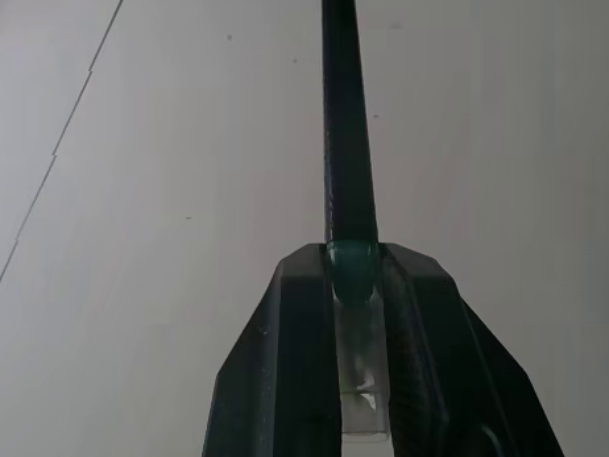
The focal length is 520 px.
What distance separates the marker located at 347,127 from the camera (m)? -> 0.105 m.
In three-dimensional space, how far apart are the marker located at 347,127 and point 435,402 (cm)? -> 6.0 cm.
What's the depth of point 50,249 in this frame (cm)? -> 23.0 cm.
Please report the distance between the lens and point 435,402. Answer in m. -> 0.062 m.
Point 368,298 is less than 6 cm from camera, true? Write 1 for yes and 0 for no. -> 0
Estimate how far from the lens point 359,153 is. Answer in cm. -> 10.3 cm.
